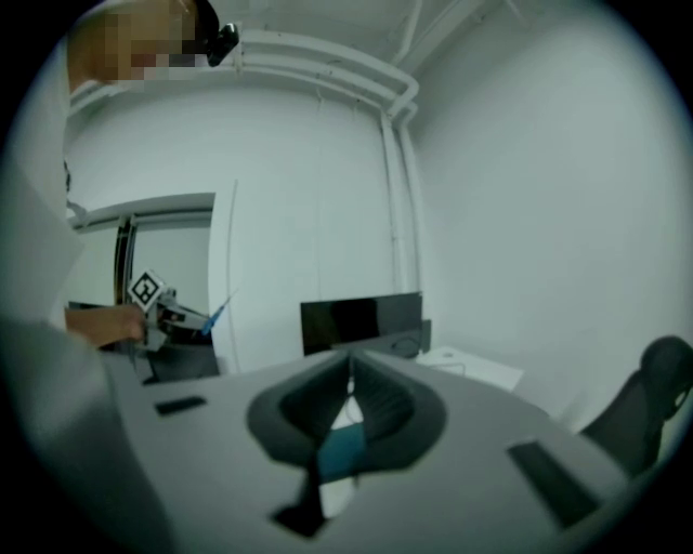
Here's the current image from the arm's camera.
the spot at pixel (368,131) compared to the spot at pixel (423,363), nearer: spot at pixel (423,363)
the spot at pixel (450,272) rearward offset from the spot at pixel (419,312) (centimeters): 29.9
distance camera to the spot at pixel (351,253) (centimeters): 98.2
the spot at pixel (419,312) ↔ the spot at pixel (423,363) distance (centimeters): 37.2
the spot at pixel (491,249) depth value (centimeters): 83.8
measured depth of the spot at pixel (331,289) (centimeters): 91.8
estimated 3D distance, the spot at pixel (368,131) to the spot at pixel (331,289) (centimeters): 134.4
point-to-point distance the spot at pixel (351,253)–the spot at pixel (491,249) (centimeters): 89.7
